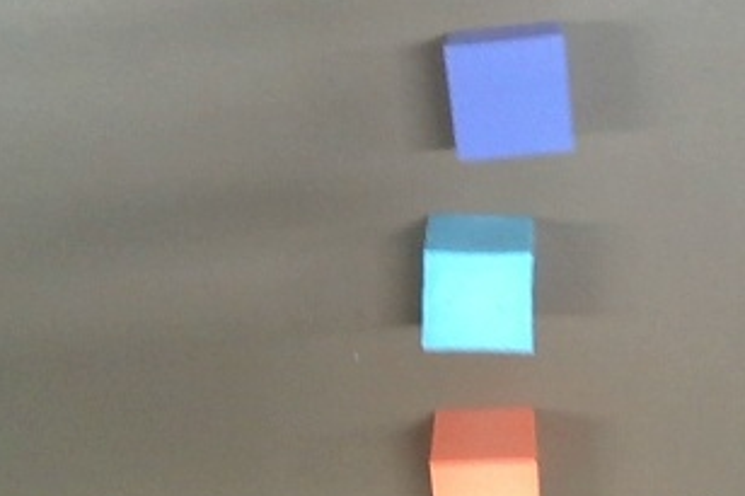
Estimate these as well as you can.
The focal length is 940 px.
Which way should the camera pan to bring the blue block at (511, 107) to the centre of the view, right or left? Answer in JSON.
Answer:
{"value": "right"}
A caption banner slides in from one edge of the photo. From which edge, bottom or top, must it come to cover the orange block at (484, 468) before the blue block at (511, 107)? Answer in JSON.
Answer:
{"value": "bottom"}
